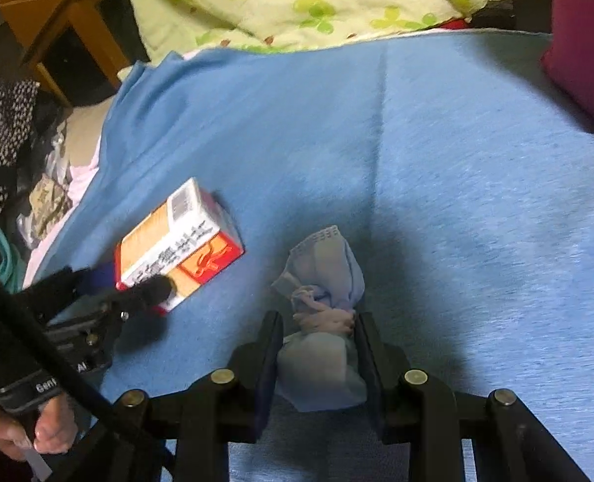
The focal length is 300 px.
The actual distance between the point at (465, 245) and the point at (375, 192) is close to 6.7 centimeters.
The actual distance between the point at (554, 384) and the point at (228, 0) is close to 73.9 centimeters.
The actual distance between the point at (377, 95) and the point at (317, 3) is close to 36.8 centimeters.
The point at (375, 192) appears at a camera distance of 18.4 centimeters.
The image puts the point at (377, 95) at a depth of 26.3 centimeters.
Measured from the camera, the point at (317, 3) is 45.0 centimeters away.
